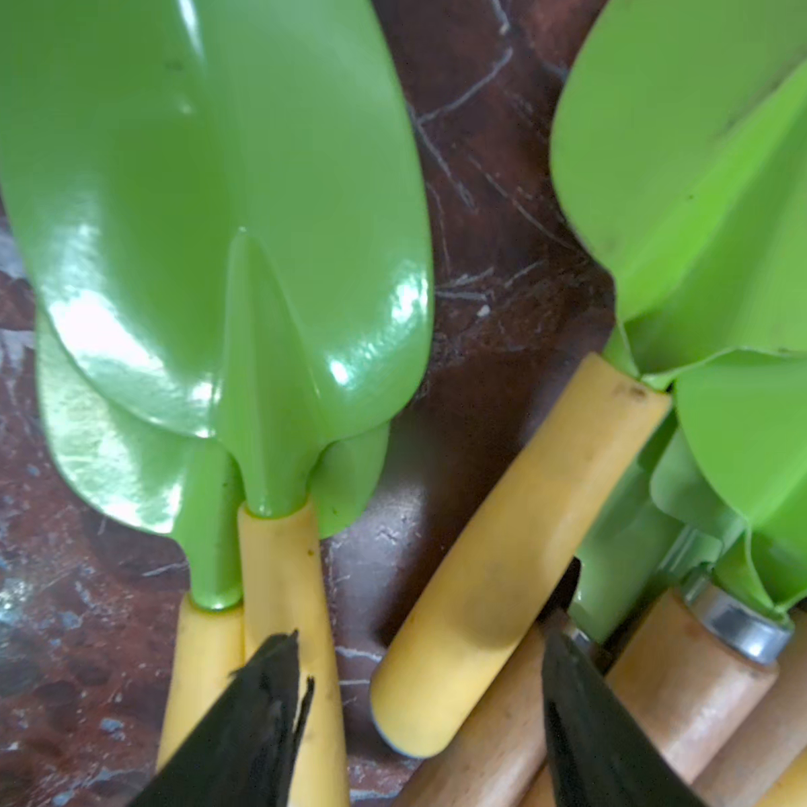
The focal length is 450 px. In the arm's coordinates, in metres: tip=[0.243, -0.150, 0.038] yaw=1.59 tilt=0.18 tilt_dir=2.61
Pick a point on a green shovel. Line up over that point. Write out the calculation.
Green shovel: pixel (202, 141)
Going straight down, the gripper lands at: (417, 647)
Gap right in the image: about -0.035 m
Gap up in the image: about 0.094 m
Image right, in the arm's axes = (cos(yaw), sin(yaw)) = (cos(1.59), sin(1.59)) = (-0.019, 1.000)
Image up, in the arm's axes = (-sin(yaw), cos(yaw)) = (-1.000, -0.019)
Move = gap right * image right + gap up * image up = -0.035 * (-0.019, 1.000) + 0.094 * (-1.000, -0.019) = (-0.093, -0.037) m
Goal = tip + move = (0.243, -0.150) + (-0.093, -0.037) = (0.150, -0.187) m
Distance to move = sqrt((-0.093)^2 + (-0.037)^2) = 0.100 m
Already lined up (within 0.02 m)? 0.100 >= 0.02, so no
